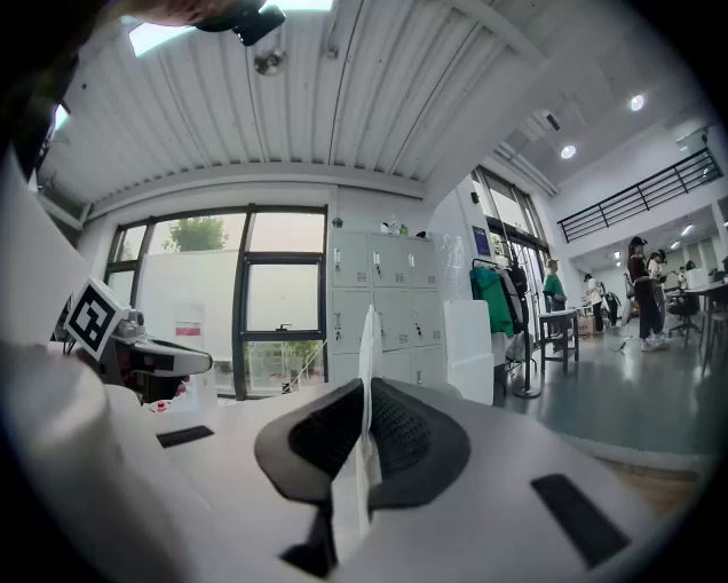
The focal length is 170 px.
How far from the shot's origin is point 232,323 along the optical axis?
1.56 meters

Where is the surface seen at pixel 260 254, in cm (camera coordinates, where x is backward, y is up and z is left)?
(-178.2, 41.5, 117.2)

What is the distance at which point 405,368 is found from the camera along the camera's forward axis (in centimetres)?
119.0

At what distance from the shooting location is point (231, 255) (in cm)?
172.9

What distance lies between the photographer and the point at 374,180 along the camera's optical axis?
1901mm

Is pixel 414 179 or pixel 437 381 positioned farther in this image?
pixel 414 179

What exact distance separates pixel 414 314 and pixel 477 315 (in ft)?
2.04

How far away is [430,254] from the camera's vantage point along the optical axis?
56.50 inches

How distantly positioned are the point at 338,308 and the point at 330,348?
0.894ft

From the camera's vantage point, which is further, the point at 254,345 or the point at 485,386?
the point at 254,345

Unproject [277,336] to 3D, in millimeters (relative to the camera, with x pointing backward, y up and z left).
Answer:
(-1688, -467, 908)

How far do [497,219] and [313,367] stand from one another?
4258 millimetres

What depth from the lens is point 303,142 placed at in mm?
1466

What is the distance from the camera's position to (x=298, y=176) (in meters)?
1.71

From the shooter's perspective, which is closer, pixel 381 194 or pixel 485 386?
pixel 485 386

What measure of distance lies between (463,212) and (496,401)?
2548mm

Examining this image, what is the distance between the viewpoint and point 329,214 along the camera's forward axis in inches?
71.20

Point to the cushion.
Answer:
(368,341)
